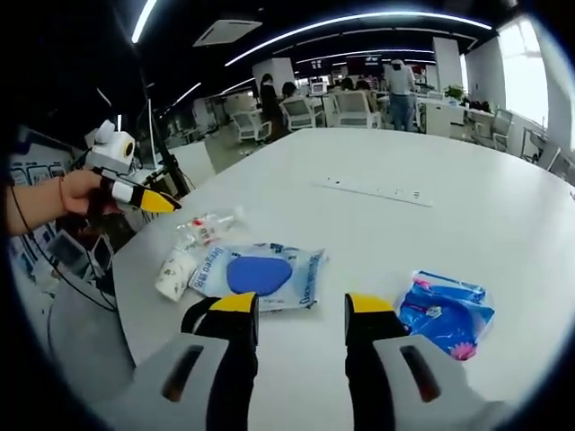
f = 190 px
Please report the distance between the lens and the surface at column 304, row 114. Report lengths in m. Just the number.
2.67

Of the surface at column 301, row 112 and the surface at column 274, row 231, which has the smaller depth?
surface at column 274, row 231

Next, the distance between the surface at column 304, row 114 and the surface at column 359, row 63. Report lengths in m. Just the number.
1.36

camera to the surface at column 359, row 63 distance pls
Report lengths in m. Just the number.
2.30

